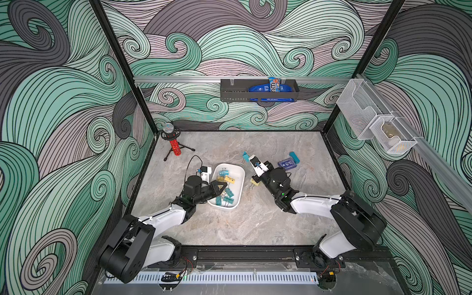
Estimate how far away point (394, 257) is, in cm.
74.5
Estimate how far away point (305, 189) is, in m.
0.972
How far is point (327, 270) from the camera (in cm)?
72.0
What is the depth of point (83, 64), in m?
0.681
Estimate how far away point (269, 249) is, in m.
0.782
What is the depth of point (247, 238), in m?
0.804
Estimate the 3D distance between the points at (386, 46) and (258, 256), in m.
1.066
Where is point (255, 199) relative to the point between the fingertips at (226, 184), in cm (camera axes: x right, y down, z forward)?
14.3, 9.5, 7.2
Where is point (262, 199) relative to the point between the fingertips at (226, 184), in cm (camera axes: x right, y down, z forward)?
18.1, 9.5, 7.1
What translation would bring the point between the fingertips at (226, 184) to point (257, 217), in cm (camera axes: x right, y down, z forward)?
14.7, 16.2, 1.5
